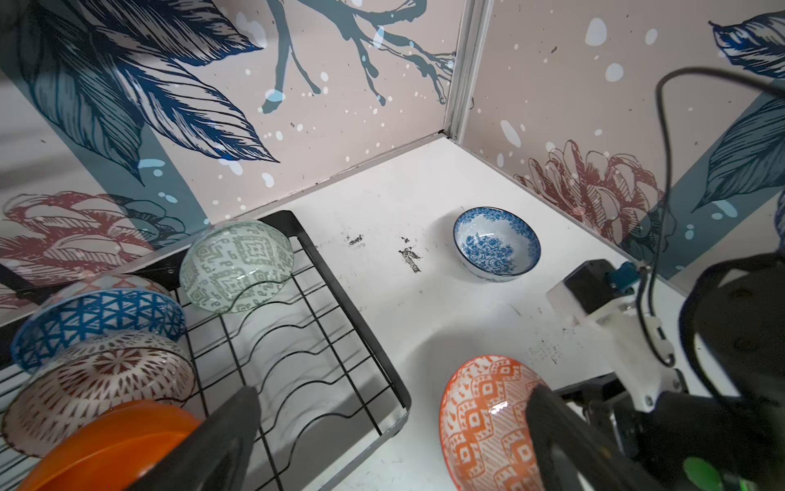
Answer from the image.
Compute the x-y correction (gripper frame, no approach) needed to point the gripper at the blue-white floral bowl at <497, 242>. 7 inches right, 4 inches down.
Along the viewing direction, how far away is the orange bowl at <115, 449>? 7 inches.
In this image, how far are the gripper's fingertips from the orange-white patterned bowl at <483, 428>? 9 inches.
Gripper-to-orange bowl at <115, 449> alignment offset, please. 7 inches left, 4 inches down.
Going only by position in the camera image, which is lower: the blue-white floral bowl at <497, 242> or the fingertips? The fingertips.
